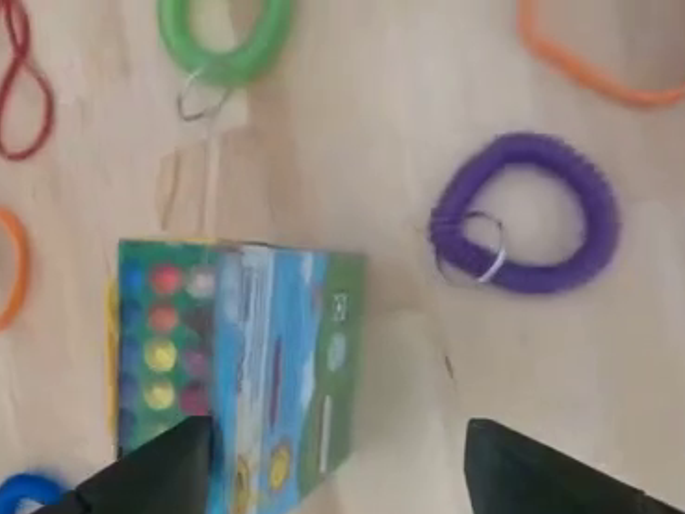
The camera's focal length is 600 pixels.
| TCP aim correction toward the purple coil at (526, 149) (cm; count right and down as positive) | +6, -5 |
